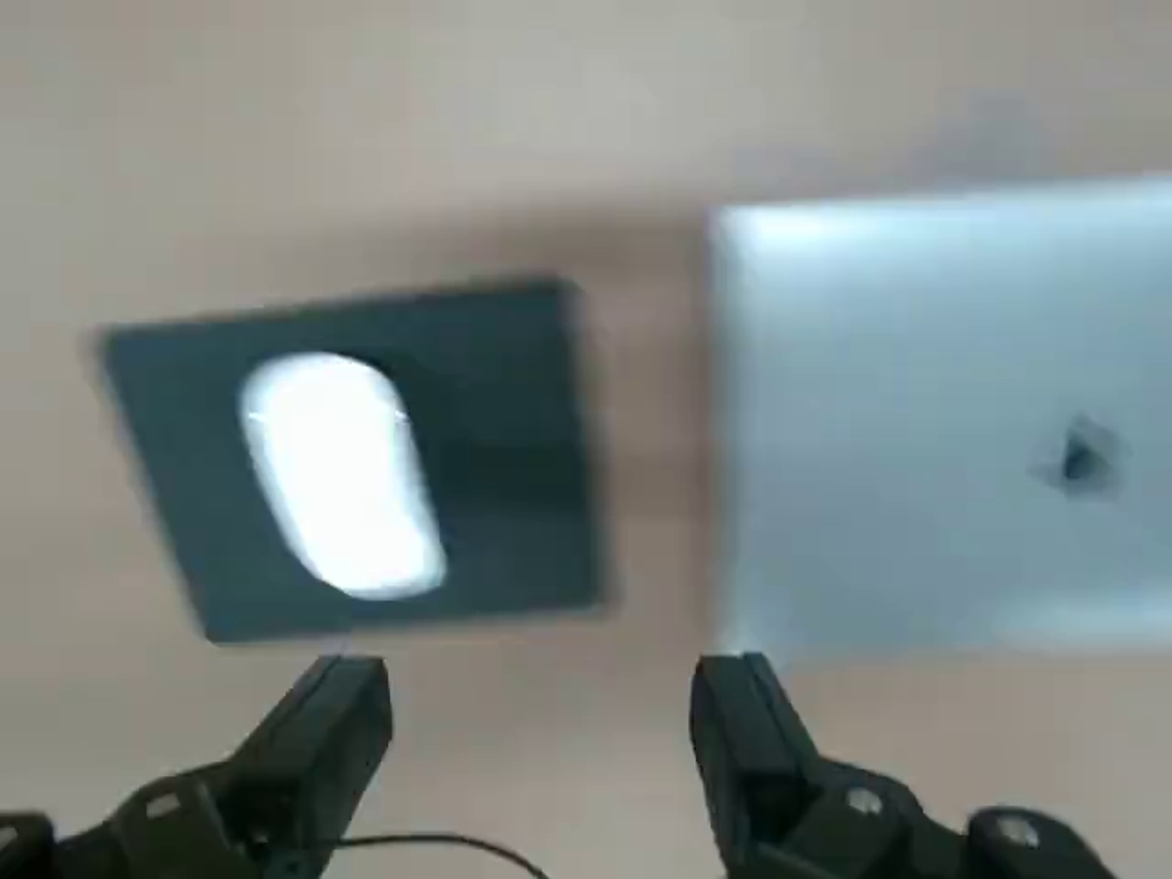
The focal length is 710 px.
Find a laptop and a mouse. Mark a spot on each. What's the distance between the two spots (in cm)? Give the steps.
Laptop: pixel (934, 403), depth ≈ 29.7 cm
Mouse: pixel (347, 471), depth ≈ 29.9 cm
Gap across the image ≈ 24.9 cm
Depth gap = 29.9 - 29.7 = 0.2 cm
Total distance = √(gap across the image² + depth gap²) = √(24.9² + 0.2²) = 24.9 cm
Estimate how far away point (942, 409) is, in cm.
29.8
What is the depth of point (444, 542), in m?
0.327
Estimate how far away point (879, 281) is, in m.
0.280
